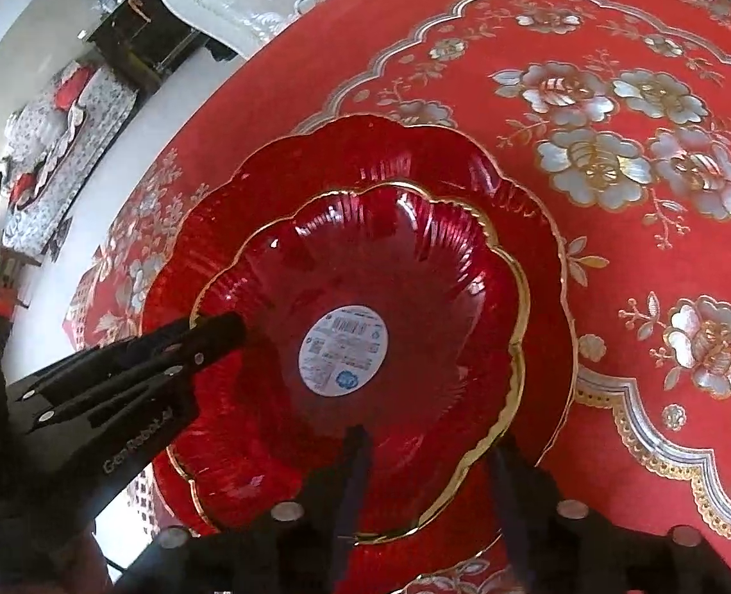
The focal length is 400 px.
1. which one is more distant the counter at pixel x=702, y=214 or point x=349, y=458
counter at pixel x=702, y=214
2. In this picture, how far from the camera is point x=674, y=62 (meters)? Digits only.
0.167
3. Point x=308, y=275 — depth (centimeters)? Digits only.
19.2
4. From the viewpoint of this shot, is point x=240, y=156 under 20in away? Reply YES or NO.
YES.
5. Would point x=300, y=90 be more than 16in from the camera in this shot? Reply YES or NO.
NO.
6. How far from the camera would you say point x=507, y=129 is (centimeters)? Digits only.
19.5
